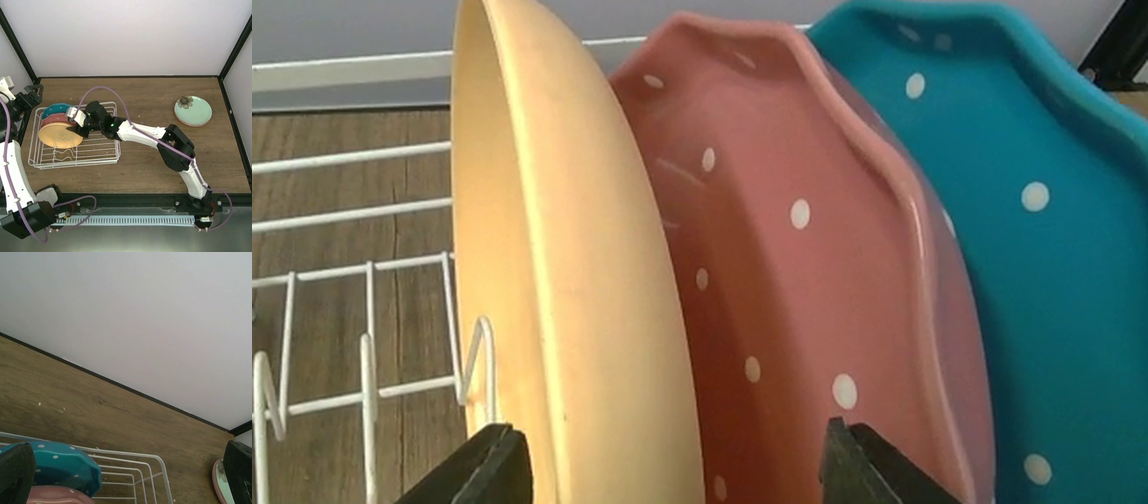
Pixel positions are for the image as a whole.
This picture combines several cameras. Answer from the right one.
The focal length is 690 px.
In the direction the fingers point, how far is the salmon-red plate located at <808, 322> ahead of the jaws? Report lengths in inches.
2.1 in
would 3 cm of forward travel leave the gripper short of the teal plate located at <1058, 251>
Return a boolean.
True
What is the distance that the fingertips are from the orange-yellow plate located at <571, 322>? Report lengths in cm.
2.6 cm
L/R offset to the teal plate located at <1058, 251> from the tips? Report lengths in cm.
8.6 cm to the right
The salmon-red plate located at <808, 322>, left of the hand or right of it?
Right
